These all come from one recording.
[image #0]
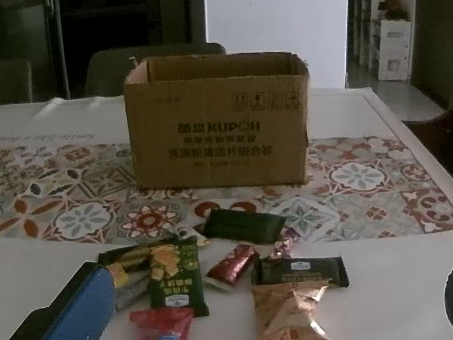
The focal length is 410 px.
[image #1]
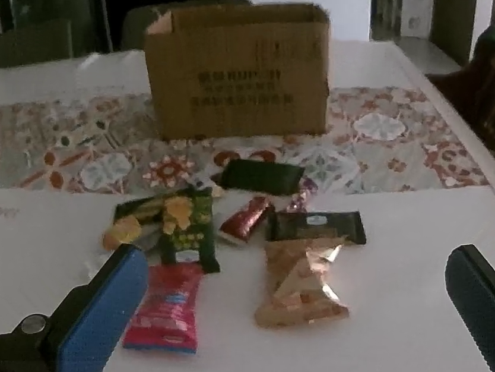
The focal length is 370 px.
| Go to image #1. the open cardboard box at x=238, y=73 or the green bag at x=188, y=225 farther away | the open cardboard box |
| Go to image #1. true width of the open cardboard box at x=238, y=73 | 229 mm |
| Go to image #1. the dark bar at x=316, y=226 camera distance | 328 mm |
